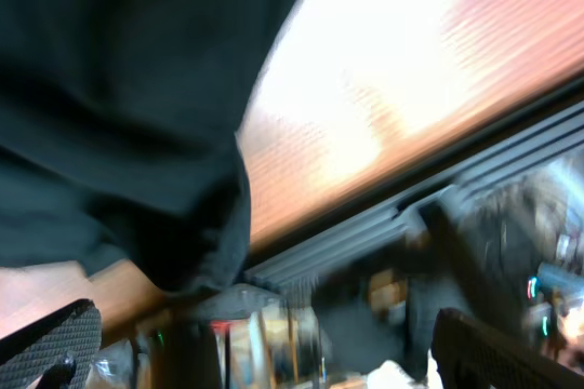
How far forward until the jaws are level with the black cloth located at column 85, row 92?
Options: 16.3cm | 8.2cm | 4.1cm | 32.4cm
8.2cm
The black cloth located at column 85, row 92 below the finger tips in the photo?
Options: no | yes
no
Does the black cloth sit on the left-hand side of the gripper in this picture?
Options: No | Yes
Yes
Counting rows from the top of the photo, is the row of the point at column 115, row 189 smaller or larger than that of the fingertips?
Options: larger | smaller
smaller
